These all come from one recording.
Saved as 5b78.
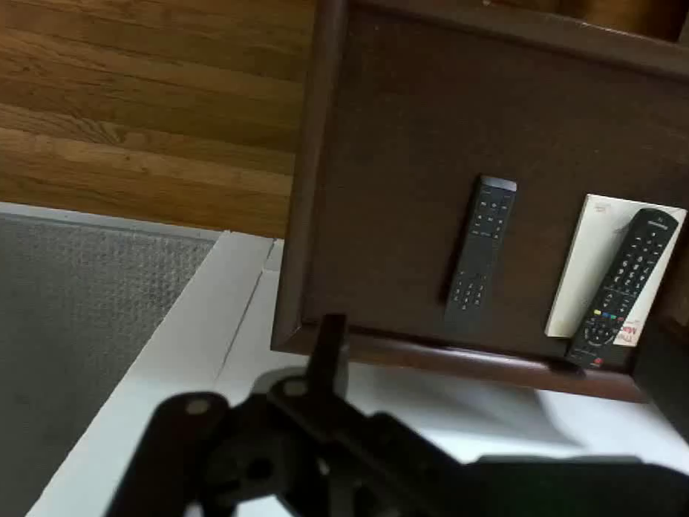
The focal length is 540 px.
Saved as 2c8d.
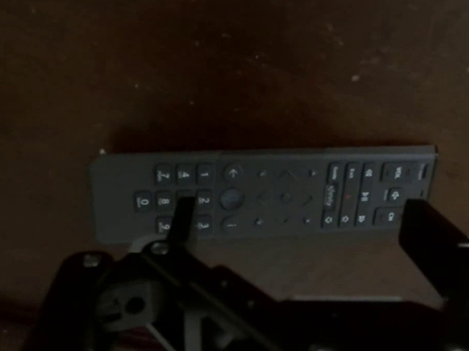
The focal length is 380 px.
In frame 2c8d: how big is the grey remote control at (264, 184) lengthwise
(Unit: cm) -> 16.7
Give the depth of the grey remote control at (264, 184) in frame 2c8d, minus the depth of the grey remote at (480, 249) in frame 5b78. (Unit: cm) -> -45.3
